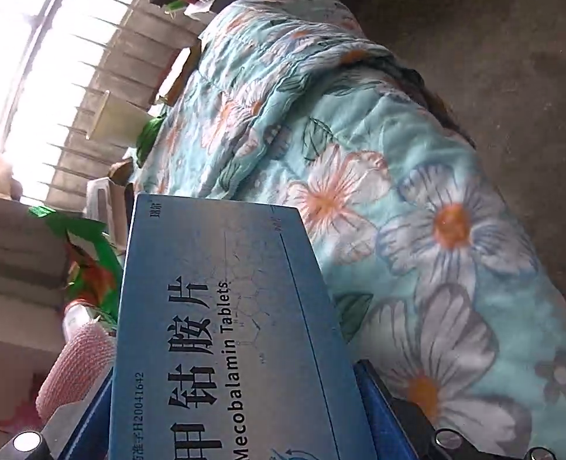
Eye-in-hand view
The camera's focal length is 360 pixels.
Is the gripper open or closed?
The gripper appears to be closed around a box.
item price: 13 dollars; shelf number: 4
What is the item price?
The item price is 13 dollars.
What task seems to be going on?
Picking up a medicine box
From the quilt located at column 415, row 219, how far is the medicine box located at column 233, row 389? (in cm)
9.8 cm
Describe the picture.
A blue box labelled Mecobalamin Tablets is held close to the camera, with a light blue floral fabric and some cluttered items behind it.
How far away from the viewer does the surface at column 175, row 153 sit? (in cm)
35.7 cm
Which object has the greater depth, the quilt located at column 415, row 219 or the medicine box located at column 233, row 389?
the quilt
